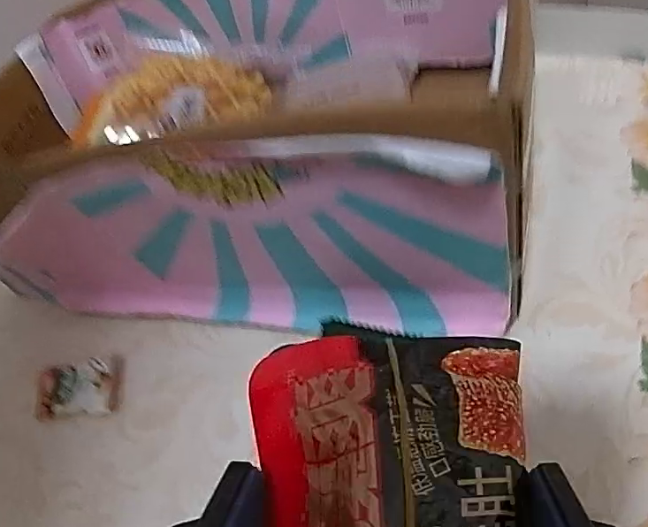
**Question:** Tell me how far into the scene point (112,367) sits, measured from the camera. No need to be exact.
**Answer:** 10 inches

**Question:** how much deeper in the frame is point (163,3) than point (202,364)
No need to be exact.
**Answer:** 3 inches

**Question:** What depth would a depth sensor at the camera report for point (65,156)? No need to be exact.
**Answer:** 7 inches

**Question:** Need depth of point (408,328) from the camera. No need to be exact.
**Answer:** 8 inches

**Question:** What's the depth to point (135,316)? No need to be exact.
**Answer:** 10 inches

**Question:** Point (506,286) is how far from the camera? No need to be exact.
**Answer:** 7 inches

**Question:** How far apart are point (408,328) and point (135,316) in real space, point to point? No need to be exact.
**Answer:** 6 inches

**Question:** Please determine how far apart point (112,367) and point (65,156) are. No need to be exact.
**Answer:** 5 inches

